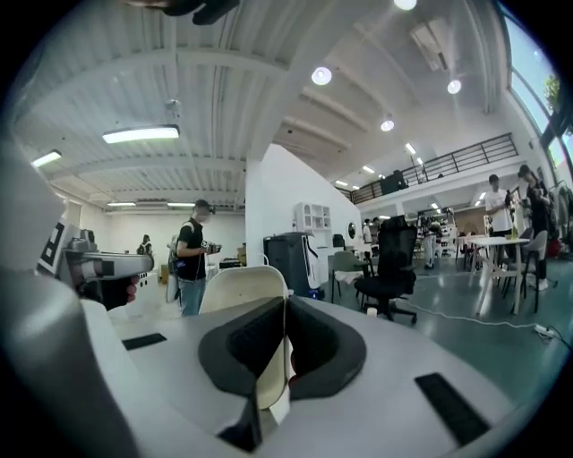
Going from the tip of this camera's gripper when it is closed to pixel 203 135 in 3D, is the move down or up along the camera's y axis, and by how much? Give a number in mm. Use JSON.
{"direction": "up", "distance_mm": 1486}

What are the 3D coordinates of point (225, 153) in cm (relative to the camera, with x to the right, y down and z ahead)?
(-112.1, -139.1, 212.6)

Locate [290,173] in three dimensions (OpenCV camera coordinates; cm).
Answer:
(8.4, -144.5, 331.3)

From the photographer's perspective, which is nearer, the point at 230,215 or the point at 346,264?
the point at 346,264

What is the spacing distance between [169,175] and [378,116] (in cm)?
754.9

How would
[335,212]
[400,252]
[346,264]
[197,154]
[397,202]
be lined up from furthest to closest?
1. [397,202]
2. [335,212]
3. [197,154]
4. [346,264]
5. [400,252]

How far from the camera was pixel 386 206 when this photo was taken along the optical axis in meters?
4.995

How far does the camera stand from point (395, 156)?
180.95 inches

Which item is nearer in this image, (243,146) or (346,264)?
(346,264)

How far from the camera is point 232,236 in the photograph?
185.98 inches

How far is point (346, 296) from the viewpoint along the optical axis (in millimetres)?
1983

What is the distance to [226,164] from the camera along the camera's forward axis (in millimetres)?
2277

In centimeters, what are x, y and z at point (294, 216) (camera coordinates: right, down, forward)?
(16.3, -33.9, 320.2)

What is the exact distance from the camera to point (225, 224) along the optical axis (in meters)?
4.642

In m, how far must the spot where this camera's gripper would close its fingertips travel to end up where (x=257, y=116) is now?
2.085

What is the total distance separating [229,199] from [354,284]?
156.55 inches

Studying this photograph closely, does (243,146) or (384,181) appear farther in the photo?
(384,181)

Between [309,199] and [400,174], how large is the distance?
461.4cm

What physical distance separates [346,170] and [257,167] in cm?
593.1

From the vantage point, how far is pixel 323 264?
284.9 cm

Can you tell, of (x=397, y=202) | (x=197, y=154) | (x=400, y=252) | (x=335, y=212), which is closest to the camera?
(x=400, y=252)

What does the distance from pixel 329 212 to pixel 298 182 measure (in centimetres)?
115.7

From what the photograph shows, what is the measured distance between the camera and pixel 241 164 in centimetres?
237.2

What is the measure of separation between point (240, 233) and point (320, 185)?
10.650ft

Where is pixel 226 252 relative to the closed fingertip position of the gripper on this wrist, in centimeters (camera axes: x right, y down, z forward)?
(-215.6, 75.5, 447.6)

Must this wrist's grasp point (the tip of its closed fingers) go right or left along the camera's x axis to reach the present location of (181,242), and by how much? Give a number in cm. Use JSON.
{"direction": "left", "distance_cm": 105.9}

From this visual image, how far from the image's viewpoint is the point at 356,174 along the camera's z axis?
6.467m
